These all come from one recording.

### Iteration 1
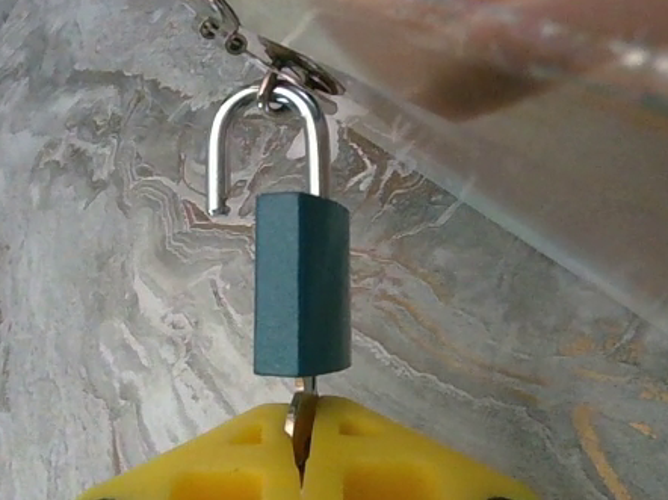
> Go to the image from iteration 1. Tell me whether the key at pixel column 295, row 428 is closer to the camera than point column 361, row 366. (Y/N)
Y.
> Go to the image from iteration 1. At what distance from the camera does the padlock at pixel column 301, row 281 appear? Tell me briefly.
The camera is 7.9 cm from the padlock at pixel column 301, row 281.

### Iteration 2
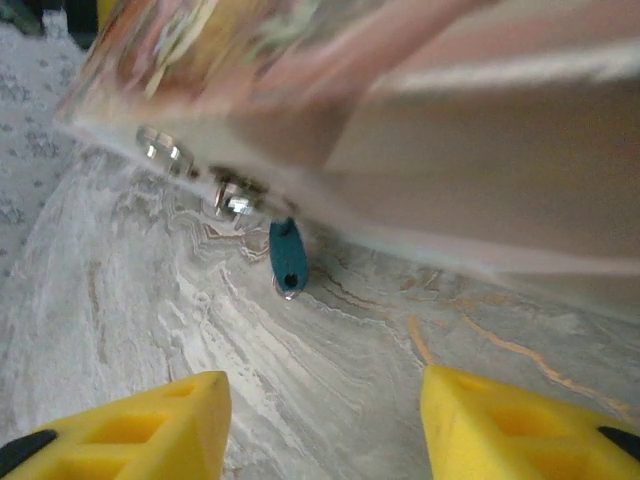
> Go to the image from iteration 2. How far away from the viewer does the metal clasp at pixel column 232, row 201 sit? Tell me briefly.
Estimated at 10.5 cm.

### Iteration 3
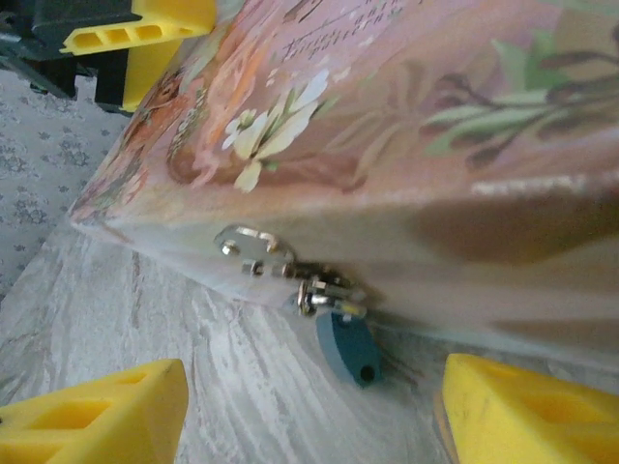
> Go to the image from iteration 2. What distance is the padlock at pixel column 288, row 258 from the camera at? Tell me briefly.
Approximately 13.5 cm.

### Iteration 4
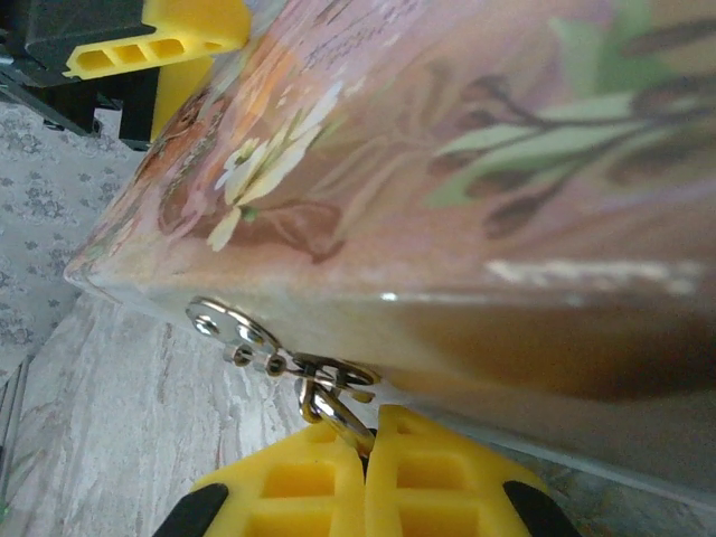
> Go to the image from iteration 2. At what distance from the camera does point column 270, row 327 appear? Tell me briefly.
15.8 cm from the camera.
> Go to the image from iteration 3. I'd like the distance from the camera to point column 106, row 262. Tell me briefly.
It's roughly 35.7 cm from the lens.
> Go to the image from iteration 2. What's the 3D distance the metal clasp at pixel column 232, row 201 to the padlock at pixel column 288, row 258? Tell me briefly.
That's roughly 3.7 cm.
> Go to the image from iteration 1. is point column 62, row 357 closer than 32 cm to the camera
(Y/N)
Y.
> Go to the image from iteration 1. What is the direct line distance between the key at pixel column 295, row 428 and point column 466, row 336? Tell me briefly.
~5.1 cm
